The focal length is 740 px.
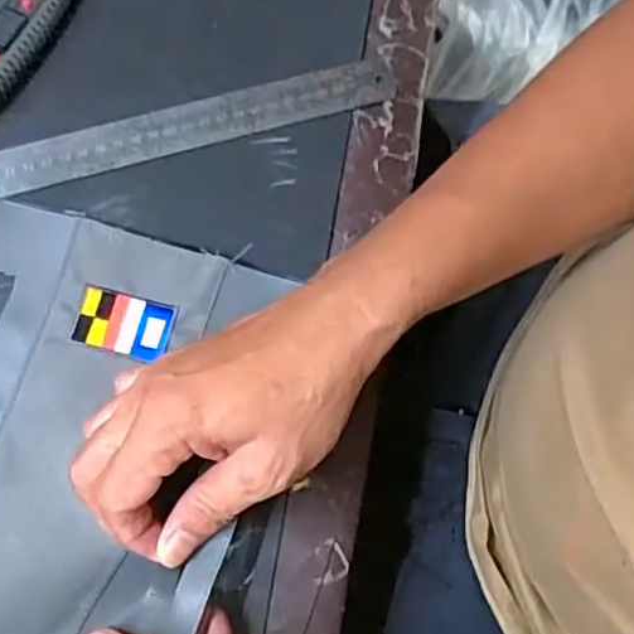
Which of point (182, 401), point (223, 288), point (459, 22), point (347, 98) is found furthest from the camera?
point (459, 22)

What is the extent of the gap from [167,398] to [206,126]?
19.5 cm

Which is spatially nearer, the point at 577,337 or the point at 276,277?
the point at 577,337

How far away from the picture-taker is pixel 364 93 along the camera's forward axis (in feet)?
1.448

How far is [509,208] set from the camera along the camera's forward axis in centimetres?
32.0

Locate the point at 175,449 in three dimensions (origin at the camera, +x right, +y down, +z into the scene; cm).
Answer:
(-5.6, 5.2, 28.7)

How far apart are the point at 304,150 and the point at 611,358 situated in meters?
0.206

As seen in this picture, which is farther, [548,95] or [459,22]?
[459,22]

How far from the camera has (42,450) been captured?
0.354 meters

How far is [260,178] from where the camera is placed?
0.417 meters

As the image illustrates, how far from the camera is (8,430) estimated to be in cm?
35.8

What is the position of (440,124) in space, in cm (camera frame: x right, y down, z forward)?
(8.6, -13.3, 54.1)

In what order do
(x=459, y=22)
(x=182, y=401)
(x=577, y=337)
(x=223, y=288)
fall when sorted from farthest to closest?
(x=459, y=22)
(x=223, y=288)
(x=577, y=337)
(x=182, y=401)

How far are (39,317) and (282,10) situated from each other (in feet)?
0.760

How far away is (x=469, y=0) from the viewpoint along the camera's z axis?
116.8 centimetres

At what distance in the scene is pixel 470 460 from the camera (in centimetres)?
43.1

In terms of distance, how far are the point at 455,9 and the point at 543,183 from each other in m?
0.923

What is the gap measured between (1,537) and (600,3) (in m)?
1.257

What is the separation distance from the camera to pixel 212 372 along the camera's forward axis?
11.51 inches

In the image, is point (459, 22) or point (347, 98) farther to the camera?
point (459, 22)

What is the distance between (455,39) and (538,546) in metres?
1.010

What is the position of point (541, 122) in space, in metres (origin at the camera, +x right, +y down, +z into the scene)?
(0.098, -0.084, 0.340)

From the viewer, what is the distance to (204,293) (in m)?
0.387
